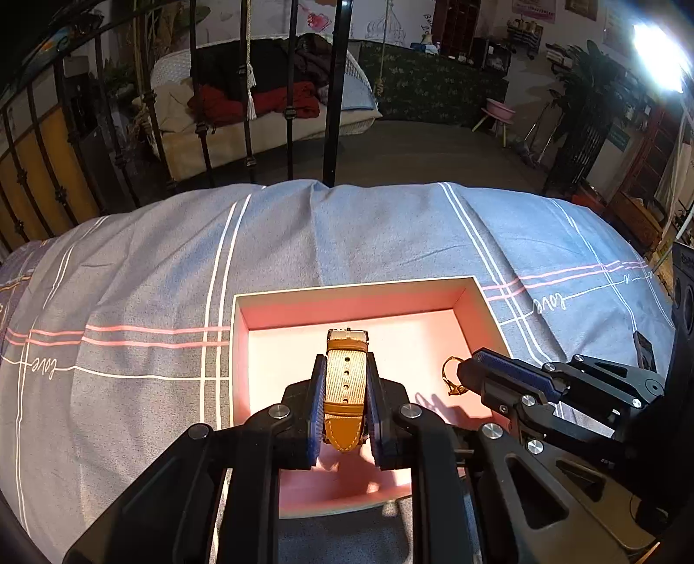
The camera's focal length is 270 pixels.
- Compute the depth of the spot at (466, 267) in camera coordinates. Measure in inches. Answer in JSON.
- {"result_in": 11.2}
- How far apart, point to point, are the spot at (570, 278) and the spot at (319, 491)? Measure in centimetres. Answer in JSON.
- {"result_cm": 40.6}
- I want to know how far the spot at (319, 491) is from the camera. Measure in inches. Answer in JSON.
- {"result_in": 5.8}
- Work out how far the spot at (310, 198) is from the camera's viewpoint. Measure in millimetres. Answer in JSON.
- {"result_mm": 318}
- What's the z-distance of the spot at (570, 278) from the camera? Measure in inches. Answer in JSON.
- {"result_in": 11.3}
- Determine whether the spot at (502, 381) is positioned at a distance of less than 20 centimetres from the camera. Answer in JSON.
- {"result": true}
